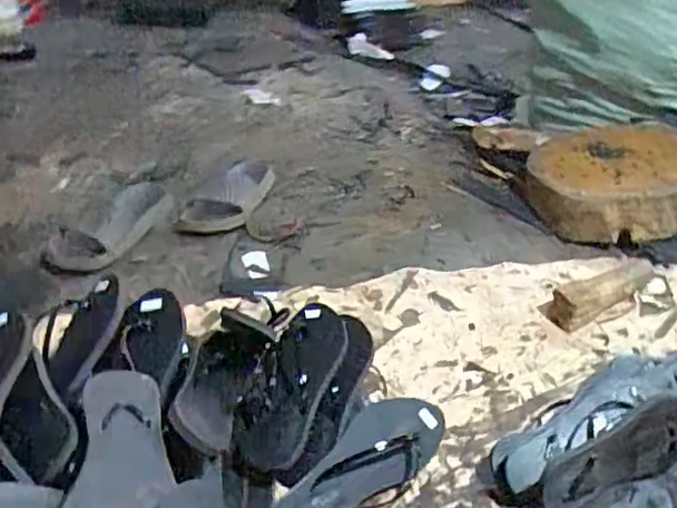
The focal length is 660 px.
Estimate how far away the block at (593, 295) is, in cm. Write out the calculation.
Opposite edges: (549, 320), (648, 261)
Real size ≈ 18.9 cm
Size in the image = √((648 - 549)² + (320 - 261)²) = 115 px
Distance from the camera = focal length × real size / size in the image = 660 × 18.9 / 115 = 108.5 cm
